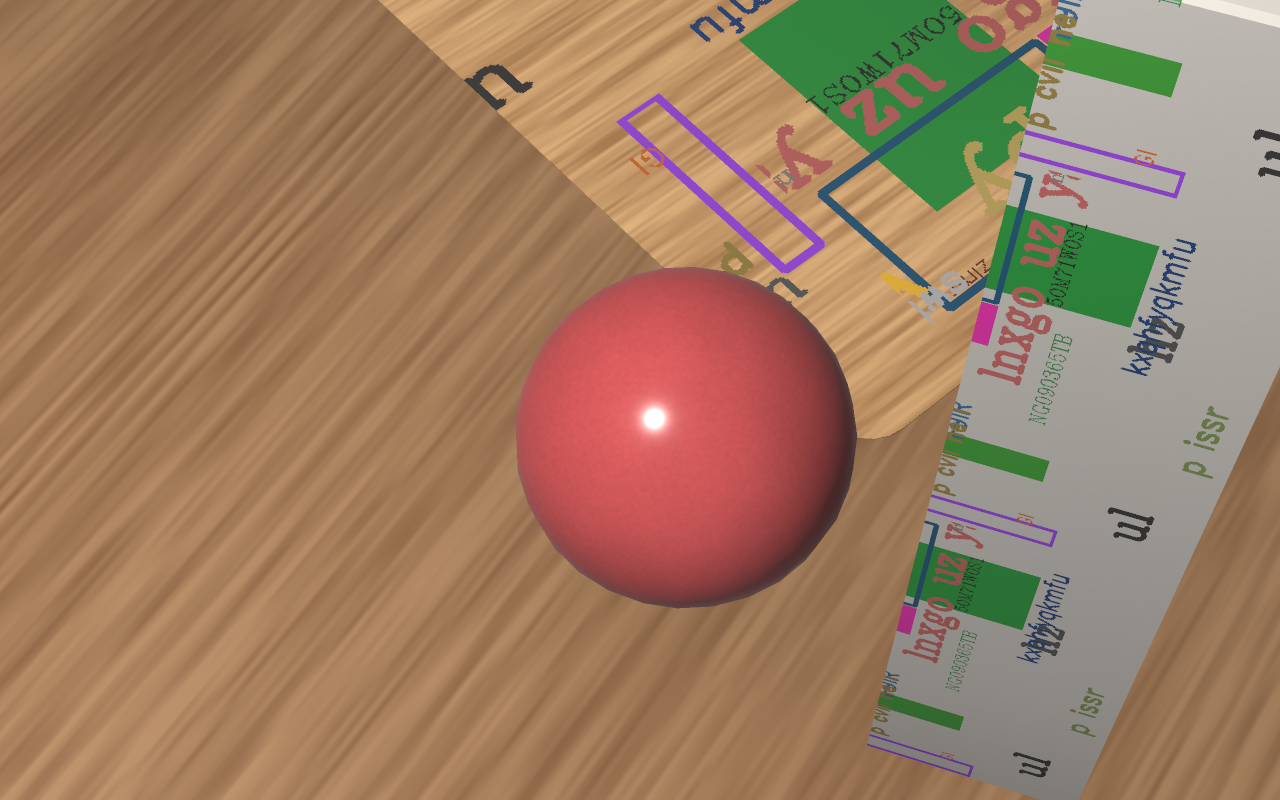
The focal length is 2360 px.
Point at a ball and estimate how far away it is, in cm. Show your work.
Position in the image: (685, 437)
Endpoints: (516, 437), (856, 437)
Apparent size = 856 - 516 = 340 px
Actual size: about 5.5 cm
Distance from the camera = focal length * actual size / apparent size = 2360 * 5.5 / 340 = 38.2 cm
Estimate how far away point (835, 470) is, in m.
0.378
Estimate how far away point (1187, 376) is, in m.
0.283
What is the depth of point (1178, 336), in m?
0.277
